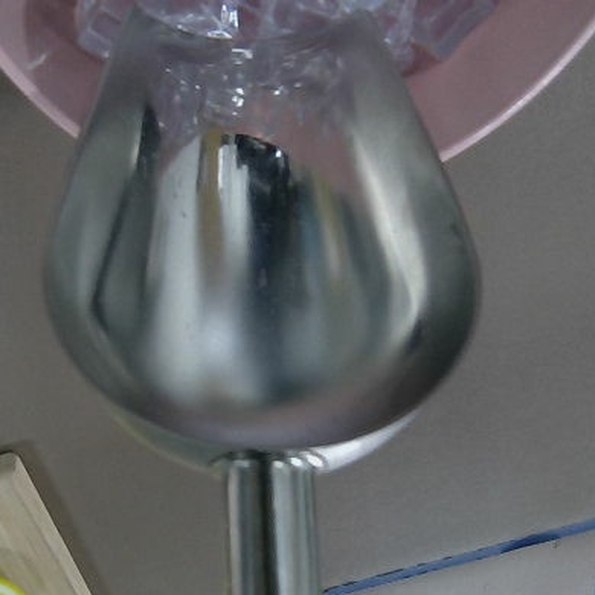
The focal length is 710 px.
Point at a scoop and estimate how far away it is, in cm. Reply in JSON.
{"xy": [263, 286], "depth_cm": 13.2}
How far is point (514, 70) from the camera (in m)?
0.221
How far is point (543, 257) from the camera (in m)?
0.350
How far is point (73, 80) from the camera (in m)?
0.206
